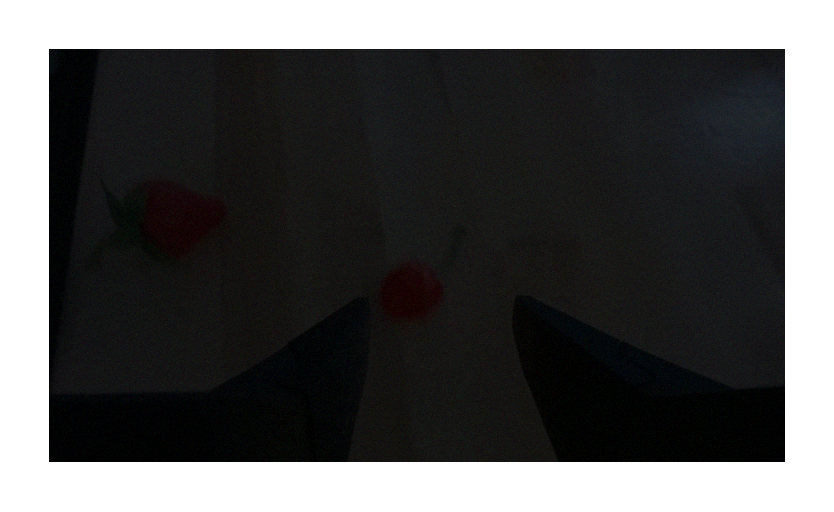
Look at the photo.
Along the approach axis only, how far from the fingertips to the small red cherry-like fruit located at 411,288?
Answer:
About 1.4 inches.
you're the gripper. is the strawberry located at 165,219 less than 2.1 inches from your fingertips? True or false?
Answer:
False.
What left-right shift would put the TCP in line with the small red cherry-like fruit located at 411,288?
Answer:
0.5 inches to the left.
